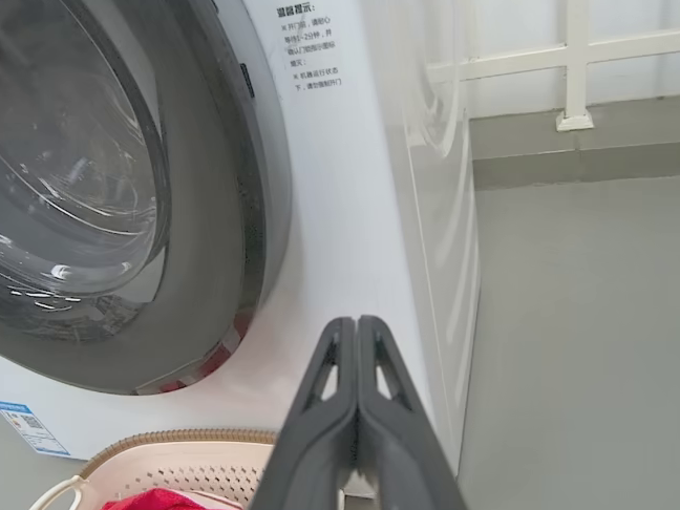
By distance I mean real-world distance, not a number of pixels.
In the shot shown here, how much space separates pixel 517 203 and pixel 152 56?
89.4 cm

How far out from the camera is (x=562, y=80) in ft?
3.643

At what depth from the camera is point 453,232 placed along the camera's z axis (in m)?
0.571

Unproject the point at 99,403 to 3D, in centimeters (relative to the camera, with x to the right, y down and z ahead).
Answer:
(-28.1, 17.4, 60.0)

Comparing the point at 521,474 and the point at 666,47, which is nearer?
the point at 521,474

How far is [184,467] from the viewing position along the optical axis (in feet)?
1.848

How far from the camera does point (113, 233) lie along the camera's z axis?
0.493m

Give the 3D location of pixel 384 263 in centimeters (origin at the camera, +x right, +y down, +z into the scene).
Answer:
(3.3, 0.6, 37.1)

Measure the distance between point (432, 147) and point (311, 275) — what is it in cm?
16.4

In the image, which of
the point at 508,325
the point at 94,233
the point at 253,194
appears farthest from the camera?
the point at 508,325

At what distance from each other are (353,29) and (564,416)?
0.534 metres

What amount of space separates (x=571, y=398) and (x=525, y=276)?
0.850 ft

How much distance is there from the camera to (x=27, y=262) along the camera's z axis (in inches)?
20.01

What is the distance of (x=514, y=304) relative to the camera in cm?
80.5

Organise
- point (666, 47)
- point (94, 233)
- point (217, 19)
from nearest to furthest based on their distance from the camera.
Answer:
1. point (217, 19)
2. point (94, 233)
3. point (666, 47)

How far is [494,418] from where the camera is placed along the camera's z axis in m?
0.640

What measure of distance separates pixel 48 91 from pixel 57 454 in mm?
534

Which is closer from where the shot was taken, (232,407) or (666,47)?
(232,407)

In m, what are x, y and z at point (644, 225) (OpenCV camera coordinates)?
(0.542, -0.053, 0.906)

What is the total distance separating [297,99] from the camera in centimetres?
31.8

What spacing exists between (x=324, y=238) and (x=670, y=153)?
0.950 meters

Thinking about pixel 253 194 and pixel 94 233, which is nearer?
pixel 253 194

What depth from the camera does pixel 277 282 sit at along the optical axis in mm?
411
